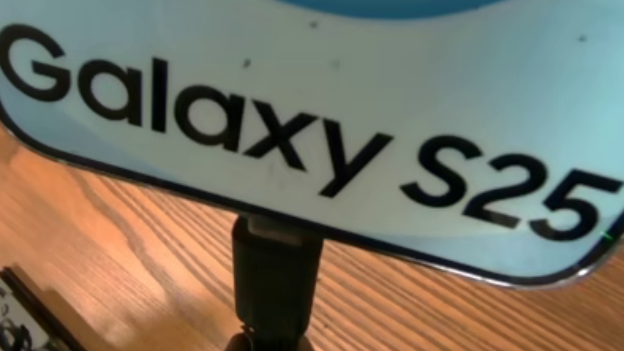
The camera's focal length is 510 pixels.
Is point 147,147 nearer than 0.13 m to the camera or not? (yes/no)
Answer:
Yes
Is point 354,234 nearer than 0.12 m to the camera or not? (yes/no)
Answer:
Yes
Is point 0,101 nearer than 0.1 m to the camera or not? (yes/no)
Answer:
Yes
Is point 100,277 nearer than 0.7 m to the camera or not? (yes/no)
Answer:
Yes
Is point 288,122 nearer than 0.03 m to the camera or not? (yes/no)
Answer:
No
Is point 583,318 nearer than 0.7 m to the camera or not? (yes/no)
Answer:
Yes
